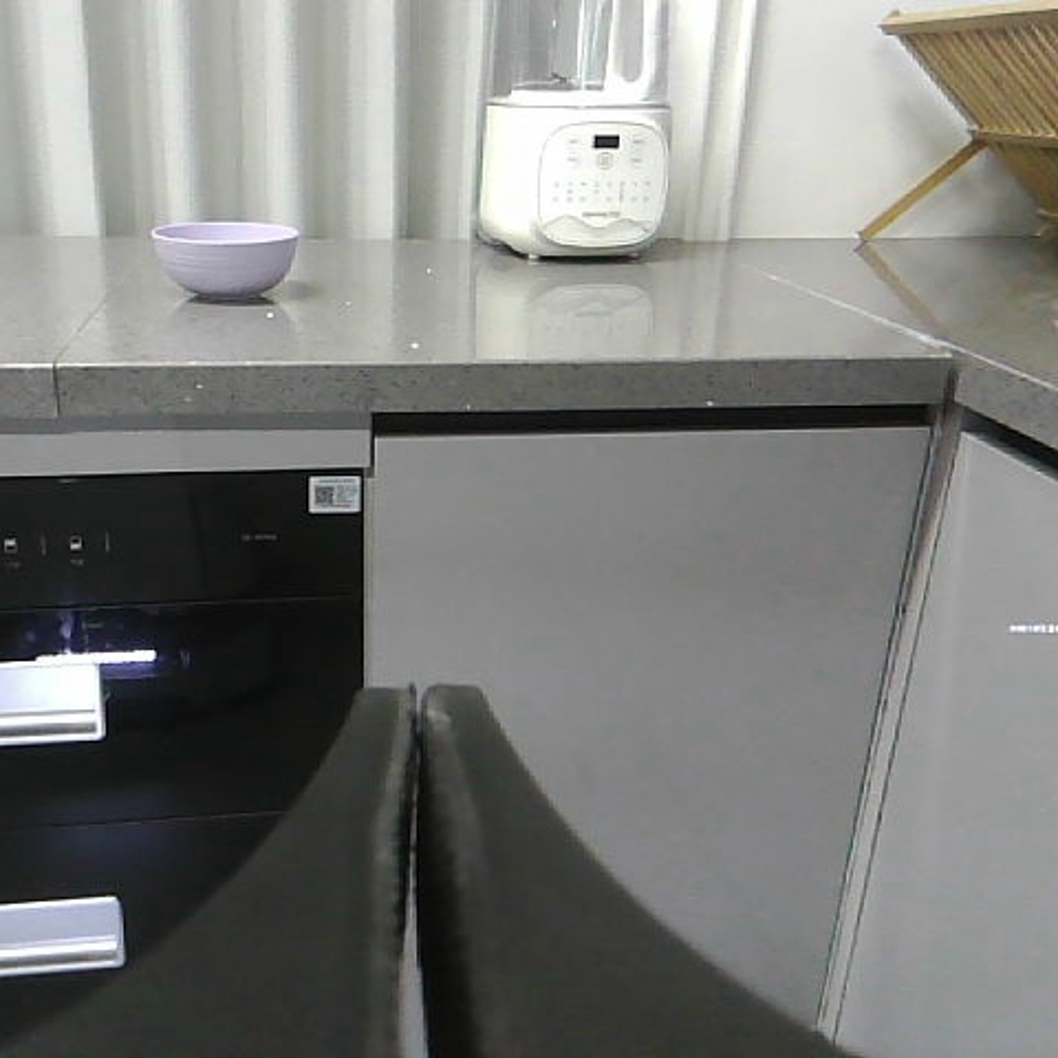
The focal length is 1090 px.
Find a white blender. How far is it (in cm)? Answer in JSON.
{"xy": [578, 111], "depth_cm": 119.0}
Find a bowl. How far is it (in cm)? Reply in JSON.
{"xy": [214, 258], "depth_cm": 95.6}
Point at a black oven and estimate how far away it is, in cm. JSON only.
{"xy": [23, 706], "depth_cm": 88.8}
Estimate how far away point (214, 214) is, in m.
1.393
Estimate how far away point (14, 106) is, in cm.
134.0
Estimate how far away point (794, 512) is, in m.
0.904
